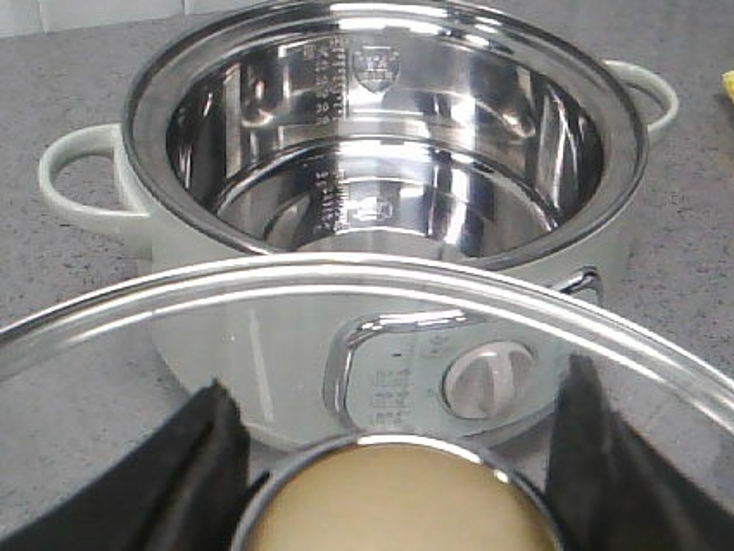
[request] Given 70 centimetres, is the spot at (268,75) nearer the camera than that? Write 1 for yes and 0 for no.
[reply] 1
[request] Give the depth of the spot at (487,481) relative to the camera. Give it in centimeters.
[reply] 10.2
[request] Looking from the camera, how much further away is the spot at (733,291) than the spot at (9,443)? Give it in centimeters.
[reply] 8.9
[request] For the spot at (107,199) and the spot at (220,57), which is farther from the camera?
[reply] spot at (107,199)
